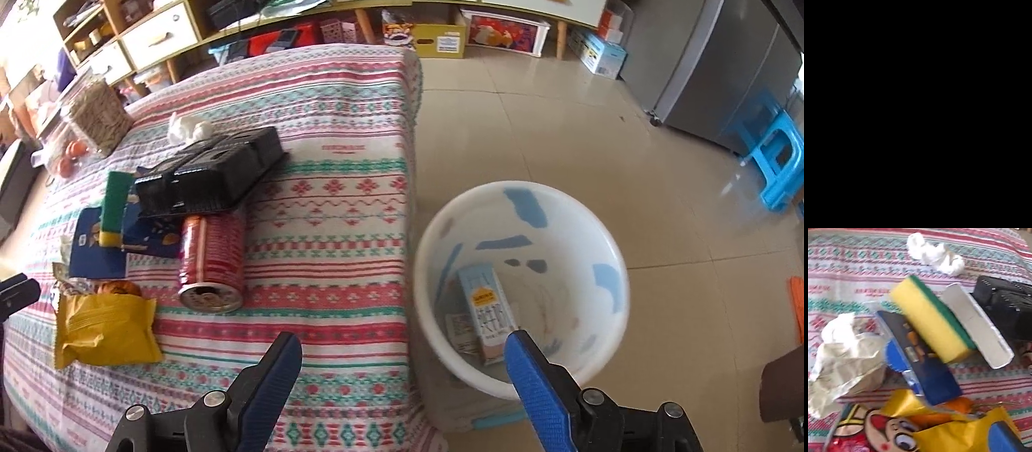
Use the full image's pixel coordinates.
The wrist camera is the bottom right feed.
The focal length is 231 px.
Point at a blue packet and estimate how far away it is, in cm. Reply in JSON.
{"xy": [918, 365], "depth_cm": 16.5}
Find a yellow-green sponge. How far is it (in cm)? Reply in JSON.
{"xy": [932, 320], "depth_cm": 19.0}
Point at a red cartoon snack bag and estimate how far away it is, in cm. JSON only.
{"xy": [877, 447], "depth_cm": 14.4}
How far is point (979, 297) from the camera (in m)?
0.251
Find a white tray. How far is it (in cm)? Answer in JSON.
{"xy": [977, 325], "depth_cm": 19.8}
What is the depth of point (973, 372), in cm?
23.2
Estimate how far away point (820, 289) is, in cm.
23.9
